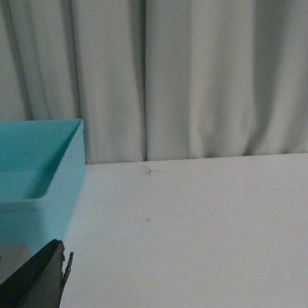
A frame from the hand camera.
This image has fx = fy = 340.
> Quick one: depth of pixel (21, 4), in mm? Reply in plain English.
The range from the camera to pixel (21, 4) is 504 millimetres.
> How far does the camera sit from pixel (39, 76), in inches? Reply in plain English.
The estimated depth of pixel (39, 76) from the camera is 22.2 inches.
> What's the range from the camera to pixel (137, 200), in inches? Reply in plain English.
Along the camera's viewing axis, pixel (137, 200) is 21.8 inches out.
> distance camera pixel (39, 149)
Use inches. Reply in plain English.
Pixel (39, 149) lies at roughly 24.1 inches from the camera.
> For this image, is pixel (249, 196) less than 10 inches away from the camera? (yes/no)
no
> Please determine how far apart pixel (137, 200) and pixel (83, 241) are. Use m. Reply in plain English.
The direct distance between pixel (137, 200) and pixel (83, 241) works out to 0.116 metres.
